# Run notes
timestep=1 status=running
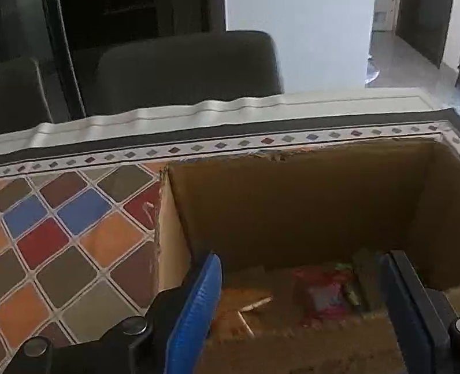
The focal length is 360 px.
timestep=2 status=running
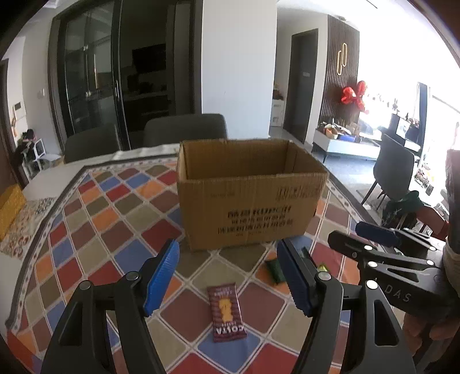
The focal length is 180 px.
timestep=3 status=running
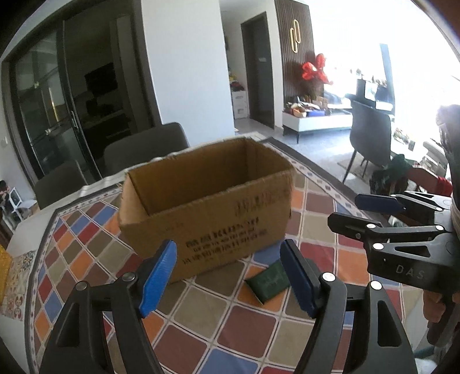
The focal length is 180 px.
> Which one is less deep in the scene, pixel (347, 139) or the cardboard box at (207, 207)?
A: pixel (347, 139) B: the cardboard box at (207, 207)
B
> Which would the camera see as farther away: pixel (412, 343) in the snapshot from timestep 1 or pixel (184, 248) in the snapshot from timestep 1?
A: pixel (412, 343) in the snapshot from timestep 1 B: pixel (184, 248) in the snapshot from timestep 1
B
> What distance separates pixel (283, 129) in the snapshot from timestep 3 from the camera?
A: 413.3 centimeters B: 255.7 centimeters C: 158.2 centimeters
B
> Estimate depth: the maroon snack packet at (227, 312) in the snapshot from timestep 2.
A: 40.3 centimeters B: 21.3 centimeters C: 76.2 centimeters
B
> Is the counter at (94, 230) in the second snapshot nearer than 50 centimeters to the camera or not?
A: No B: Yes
B
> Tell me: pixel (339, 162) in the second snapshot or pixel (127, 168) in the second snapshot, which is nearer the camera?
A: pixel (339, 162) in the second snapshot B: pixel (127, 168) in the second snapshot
B
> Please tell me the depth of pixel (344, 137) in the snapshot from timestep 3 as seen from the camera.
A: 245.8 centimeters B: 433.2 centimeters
A
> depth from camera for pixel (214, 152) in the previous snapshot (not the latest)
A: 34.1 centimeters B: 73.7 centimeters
A
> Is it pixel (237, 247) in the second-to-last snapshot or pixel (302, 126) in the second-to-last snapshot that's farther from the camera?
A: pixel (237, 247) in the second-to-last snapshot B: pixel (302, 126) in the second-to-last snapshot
B
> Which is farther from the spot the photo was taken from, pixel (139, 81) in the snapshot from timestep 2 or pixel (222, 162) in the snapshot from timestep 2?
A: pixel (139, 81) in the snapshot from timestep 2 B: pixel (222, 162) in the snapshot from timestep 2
A
